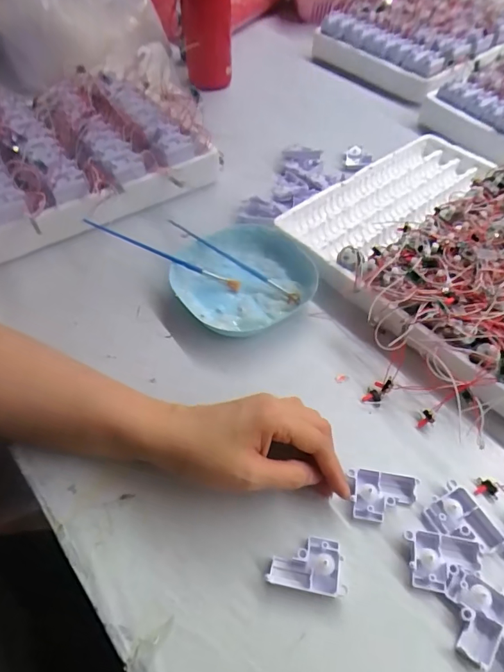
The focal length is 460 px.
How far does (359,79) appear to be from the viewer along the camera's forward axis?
0.81 meters

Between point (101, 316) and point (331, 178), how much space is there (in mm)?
335

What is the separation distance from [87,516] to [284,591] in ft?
0.49

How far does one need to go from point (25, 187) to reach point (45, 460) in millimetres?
297

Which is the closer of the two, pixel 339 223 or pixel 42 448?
pixel 42 448

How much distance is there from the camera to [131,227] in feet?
1.71

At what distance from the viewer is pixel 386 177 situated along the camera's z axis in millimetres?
577

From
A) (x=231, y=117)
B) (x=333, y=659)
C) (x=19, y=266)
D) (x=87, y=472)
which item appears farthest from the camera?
(x=231, y=117)

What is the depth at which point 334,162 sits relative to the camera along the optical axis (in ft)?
2.02

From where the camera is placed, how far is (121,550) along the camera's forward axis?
320 millimetres

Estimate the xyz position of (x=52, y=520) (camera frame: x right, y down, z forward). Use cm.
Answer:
(-14.4, 13.4, 33.1)

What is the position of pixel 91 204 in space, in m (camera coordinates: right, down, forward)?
(-0.175, -0.142, 0.498)

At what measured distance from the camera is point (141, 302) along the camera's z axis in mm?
454

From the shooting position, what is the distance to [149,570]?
0.31 metres

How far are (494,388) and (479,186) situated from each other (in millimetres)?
268

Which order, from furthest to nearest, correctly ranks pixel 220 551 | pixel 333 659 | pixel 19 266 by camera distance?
pixel 19 266
pixel 220 551
pixel 333 659

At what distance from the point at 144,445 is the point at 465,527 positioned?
0.23m

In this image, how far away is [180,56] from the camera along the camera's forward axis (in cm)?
78.1

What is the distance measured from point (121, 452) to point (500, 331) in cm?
31.7

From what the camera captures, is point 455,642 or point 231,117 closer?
point 455,642

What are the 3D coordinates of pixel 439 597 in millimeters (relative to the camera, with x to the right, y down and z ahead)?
(124, 174, 304)

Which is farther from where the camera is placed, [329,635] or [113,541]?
[113,541]

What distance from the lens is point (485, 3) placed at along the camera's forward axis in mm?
834
